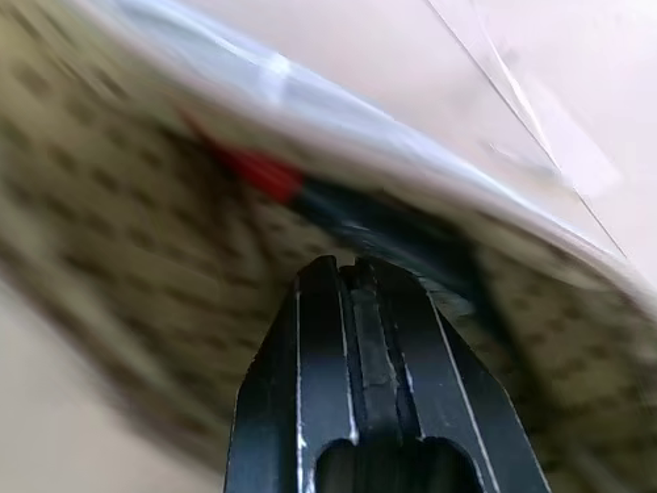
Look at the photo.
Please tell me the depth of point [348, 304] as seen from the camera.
0.076 m

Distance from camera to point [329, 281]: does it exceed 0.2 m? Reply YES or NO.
NO

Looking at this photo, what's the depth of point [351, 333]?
0.070 m

